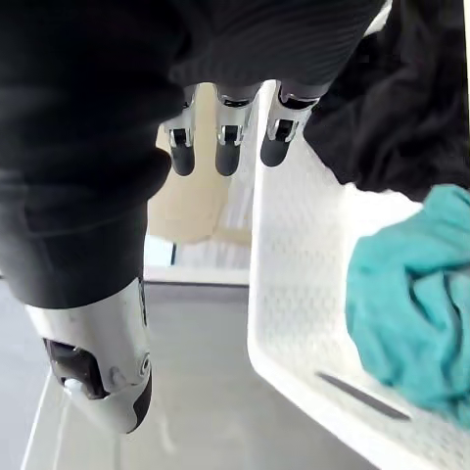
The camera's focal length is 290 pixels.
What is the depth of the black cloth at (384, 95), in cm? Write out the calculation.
True size ≈ 14.0 cm
Edge pixels: (382, 30), (389, 189)
Apparent size = √((389 − 382)² + (189 − 30)²) = 159 px
Distance from the camera = focal length × true size / apparent size = 290 × 14.0 / 159 = 25.5 cm
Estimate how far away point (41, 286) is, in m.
0.06
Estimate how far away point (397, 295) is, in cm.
22.0
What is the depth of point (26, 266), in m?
0.06
